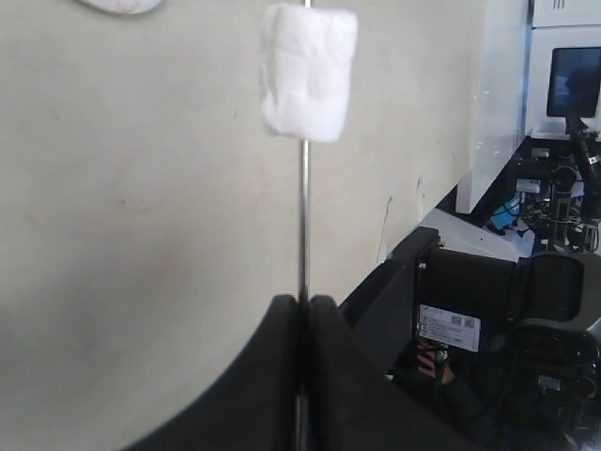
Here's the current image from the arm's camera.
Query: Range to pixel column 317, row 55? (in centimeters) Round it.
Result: 10 centimeters.
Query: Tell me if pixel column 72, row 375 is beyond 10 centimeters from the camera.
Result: Yes.
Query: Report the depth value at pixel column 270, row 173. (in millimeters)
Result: 266 millimeters.
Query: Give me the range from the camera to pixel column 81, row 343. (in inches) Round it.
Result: 7 inches.
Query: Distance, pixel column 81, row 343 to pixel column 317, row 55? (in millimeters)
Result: 136 millimeters.
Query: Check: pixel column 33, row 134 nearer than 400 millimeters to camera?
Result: Yes.
